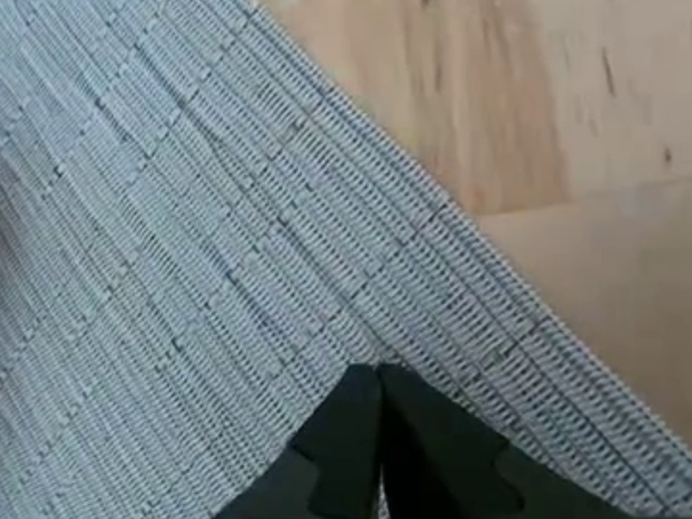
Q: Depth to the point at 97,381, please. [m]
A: 0.138 metres
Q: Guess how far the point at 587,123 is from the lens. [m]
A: 0.091 metres
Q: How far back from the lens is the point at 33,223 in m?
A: 0.148 metres
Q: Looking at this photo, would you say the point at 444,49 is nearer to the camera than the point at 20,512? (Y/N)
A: Y
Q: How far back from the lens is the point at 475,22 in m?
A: 0.099 metres
